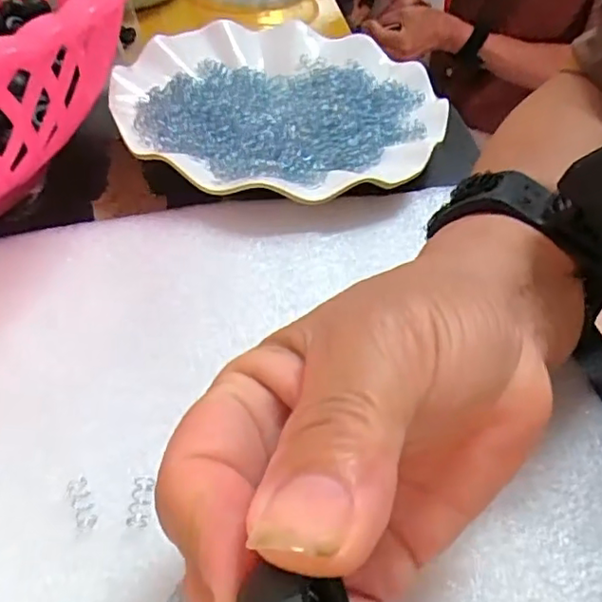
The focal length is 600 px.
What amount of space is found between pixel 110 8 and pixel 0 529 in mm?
198

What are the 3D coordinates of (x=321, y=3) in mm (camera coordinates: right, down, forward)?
(38, -561, 1110)

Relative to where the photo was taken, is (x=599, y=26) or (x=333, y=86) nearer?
(x=599, y=26)

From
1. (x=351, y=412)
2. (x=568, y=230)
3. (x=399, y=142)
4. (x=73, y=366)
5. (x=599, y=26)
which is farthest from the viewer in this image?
(x=399, y=142)

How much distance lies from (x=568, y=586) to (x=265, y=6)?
105.2cm

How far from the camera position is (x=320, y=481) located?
0.330 ft

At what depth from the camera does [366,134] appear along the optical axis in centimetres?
31.6

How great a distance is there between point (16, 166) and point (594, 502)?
263 millimetres

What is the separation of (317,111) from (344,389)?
0.823 feet

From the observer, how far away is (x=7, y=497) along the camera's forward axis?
19.9 centimetres

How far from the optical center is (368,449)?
0.106 meters

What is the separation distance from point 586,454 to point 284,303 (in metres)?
0.129

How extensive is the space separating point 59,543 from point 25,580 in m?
0.013

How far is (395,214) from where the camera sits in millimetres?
298

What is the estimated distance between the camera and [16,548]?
18.9cm

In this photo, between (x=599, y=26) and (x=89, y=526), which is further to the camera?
(x=599, y=26)

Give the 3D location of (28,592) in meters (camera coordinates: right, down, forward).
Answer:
(-0.081, 0.086, 0.181)

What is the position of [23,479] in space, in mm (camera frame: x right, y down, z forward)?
(-92, 60, 203)

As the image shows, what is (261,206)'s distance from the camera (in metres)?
0.295

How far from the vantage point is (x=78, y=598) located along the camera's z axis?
0.180 m

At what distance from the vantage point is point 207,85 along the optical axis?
35.4 cm

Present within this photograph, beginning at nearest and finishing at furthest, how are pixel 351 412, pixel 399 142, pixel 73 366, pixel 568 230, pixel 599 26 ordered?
pixel 351 412 → pixel 568 230 → pixel 73 366 → pixel 599 26 → pixel 399 142

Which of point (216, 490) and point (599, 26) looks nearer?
point (216, 490)
